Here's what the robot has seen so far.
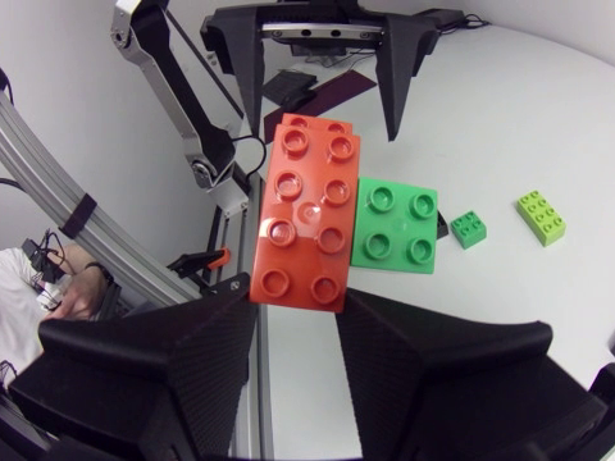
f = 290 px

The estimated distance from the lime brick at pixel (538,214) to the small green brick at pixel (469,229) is 85 millimeters.
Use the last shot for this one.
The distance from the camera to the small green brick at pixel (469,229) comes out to 281 millimeters.
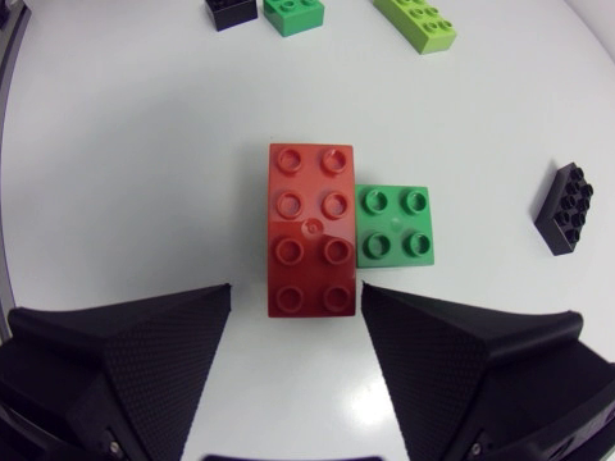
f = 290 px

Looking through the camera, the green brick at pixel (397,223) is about 106 millimeters away.
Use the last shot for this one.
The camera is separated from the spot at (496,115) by 164 millimeters.
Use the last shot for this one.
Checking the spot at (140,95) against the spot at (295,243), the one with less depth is the spot at (295,243).
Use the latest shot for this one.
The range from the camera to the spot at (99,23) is 166 millimeters.
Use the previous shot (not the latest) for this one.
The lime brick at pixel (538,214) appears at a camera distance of 239 millimeters.
